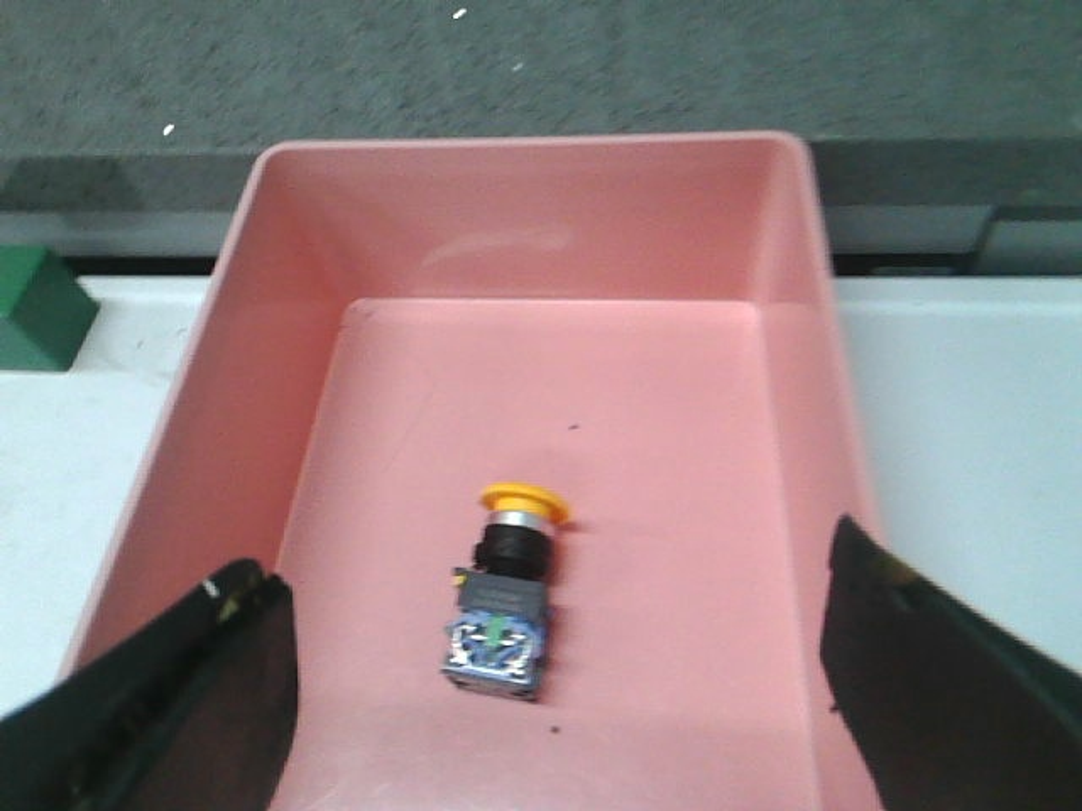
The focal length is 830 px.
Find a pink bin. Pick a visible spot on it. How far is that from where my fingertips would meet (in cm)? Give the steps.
Where the fingertips would meet: pixel (556, 614), depth: about 11.7 cm
Pink bin: pixel (592, 320), depth: about 42.7 cm
Forward = object depth - fingertip depth = 42.7 - 11.7 = 31.0 cm
Right of the fingertips: about 2.6 cm
Down from the fingertips: about -6.6 cm
Total distance = sqrt(forward^2 + right^2 + down^2) = sqrt(31.0^2 + 2.6^2 + (-6.6)^2) = 31.8 cm
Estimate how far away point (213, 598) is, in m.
0.099
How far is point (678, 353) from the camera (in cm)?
41.1
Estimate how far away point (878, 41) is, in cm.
39.9
